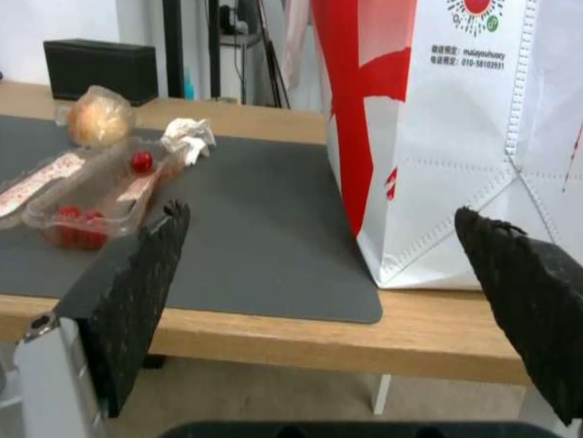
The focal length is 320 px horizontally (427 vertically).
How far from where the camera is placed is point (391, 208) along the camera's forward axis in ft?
0.935

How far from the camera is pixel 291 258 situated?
0.337 metres

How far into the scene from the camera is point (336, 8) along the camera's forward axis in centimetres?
28.6

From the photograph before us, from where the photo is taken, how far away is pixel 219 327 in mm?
257

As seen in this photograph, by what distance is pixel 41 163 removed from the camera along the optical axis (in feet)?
1.463

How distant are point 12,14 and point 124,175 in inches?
27.75

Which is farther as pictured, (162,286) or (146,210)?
(146,210)

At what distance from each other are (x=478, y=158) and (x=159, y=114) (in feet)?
2.143

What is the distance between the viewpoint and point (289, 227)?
387 mm

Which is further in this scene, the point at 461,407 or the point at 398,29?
the point at 461,407

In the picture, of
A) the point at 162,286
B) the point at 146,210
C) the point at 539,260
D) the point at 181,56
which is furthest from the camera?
the point at 181,56

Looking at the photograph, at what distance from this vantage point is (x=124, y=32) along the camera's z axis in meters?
0.839

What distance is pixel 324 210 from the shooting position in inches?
16.73

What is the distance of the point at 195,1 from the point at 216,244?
1.276 m

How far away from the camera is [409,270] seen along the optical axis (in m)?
0.298

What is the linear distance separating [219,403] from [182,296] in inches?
36.94

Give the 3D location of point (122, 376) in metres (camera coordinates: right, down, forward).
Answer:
(-0.044, 0.031, 0.082)

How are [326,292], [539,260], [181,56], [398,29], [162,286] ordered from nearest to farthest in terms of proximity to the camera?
[539,260] < [162,286] < [398,29] < [326,292] < [181,56]

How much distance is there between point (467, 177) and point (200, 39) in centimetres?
140.2

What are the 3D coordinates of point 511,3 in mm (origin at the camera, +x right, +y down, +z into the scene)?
(163, -120, 229)

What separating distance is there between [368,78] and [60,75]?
0.768m

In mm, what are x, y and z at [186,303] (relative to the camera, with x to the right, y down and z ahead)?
(-91, 55, 274)
